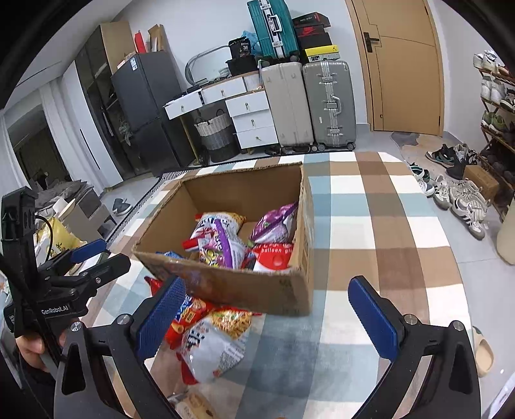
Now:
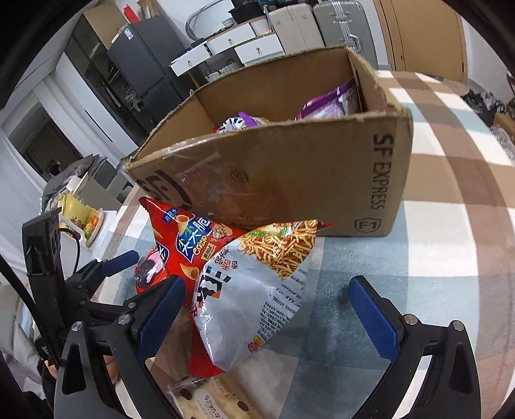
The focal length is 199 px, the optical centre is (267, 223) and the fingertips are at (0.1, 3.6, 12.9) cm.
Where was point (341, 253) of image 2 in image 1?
[275, 325]
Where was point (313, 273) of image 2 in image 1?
[256, 335]
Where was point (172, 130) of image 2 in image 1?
[164, 219]
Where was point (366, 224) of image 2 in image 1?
[290, 310]
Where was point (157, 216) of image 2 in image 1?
[158, 289]
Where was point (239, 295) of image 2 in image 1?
[209, 346]
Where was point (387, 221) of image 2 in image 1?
[304, 309]
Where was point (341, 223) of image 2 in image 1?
[274, 309]
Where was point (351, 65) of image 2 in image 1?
[301, 186]
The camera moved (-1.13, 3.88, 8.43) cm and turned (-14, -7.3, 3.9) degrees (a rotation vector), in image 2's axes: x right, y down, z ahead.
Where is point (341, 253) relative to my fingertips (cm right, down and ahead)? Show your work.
Same point in image 1: (275, 325)
Lens distortion: small
Without the rotation = (275, 325) rotated by (14, 7.3, -3.9) degrees = (304, 269)
Shift in x = 304 - 341 = -37 px
Pixels from centre = 304 - 267 = 37 px
Depth = (focal length · move right - pixels from centre · move ahead) / shift = (199 · (-1.13) - 37 · 8.43) / (-37) = (-224.87 - 311.91) / (-37) = -536.78 / (-37) = 14.5 cm
Right of the camera ≈ 5.7 cm
Down from the camera ≈ 2.4 cm
Offset = (right, down, depth) - fingertips = (5.7, 2.4, 14.5) - (0.1, 3.6, 12.9) = (5.6, -1.2, 1.6) cm
Is that point where the fingertips would close? no
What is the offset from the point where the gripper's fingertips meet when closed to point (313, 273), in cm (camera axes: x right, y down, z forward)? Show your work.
Same point in image 1: (256, 335)
Lens distortion: too large to triangulate
Depth by eye ≈ 13.7 cm
Right of the camera ≈ 3.3 cm
Down from the camera ≈ 3.6 cm
Offset = (right, down, depth) - fingertips = (3.3, 3.6, 13.7) - (0.1, 3.6, 12.9) = (3.2, 0.0, 0.8) cm
Is that point where the fingertips would close? maybe
